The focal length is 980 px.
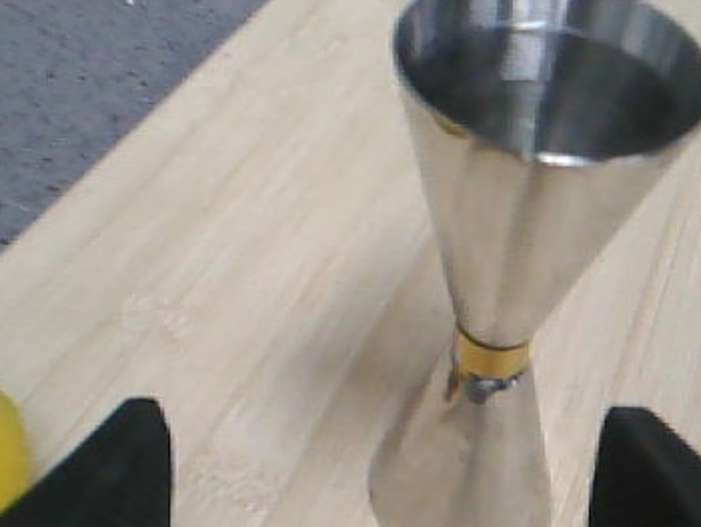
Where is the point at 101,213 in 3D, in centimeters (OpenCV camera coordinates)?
(-7.0, -1.4, 28.1)

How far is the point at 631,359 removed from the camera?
255mm

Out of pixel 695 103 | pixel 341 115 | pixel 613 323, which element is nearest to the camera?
pixel 695 103

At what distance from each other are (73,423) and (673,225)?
17.5 cm

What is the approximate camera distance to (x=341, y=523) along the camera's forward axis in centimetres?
22.1

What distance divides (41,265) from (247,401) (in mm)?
70

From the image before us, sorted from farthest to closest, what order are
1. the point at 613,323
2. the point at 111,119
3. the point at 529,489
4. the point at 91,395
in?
1. the point at 111,119
2. the point at 613,323
3. the point at 91,395
4. the point at 529,489

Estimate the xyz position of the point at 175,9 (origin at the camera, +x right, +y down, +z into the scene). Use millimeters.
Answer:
(-69, -100, 387)

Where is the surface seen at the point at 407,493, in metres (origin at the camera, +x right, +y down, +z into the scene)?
(0.012, 0.049, 0.215)

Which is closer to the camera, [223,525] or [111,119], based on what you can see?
[223,525]

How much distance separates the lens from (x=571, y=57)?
15.8 cm

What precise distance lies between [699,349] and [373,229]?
0.094 meters

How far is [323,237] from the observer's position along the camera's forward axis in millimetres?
280

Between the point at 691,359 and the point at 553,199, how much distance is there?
0.137 m

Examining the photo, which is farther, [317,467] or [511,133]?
[317,467]

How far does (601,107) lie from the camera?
0.154 m

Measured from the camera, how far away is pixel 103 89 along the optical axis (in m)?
0.349

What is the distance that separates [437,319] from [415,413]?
2.01 inches

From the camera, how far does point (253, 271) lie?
0.270m

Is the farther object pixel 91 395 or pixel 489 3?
pixel 91 395

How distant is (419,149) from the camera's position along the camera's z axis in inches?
5.79

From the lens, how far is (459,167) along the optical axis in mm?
139

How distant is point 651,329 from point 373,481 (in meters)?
0.088
